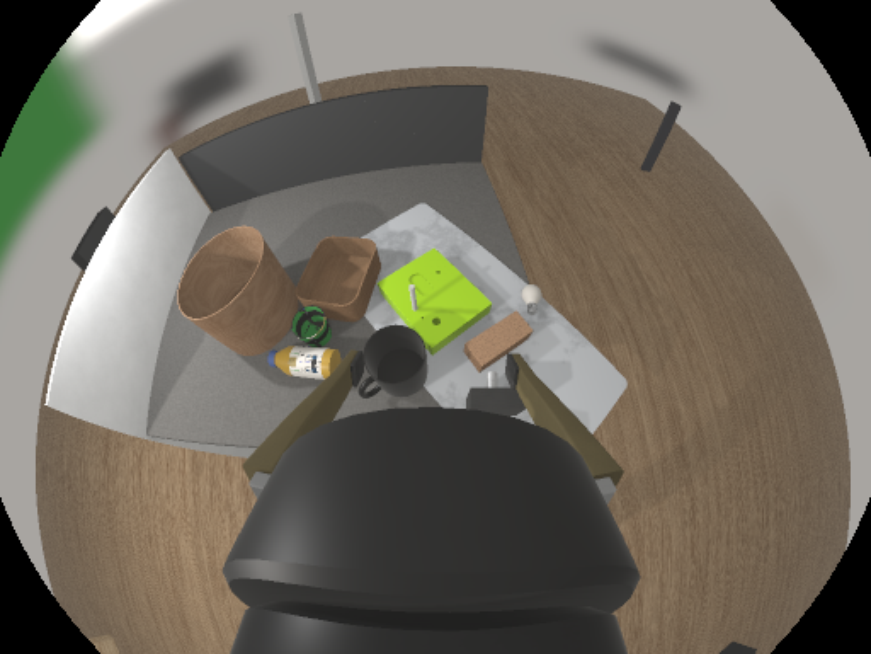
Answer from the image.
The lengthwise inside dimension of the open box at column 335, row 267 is 14.7 cm.
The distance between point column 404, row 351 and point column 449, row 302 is 11.5 cm.
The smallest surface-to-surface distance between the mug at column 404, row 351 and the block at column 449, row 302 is 1.4 cm.
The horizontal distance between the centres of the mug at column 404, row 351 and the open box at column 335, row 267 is 21.7 cm.
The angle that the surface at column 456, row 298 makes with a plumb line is 90°.
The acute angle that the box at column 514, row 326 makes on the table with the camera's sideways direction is 33°.
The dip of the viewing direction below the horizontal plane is 64°.
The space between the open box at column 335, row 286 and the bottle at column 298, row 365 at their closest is 6.5 cm.
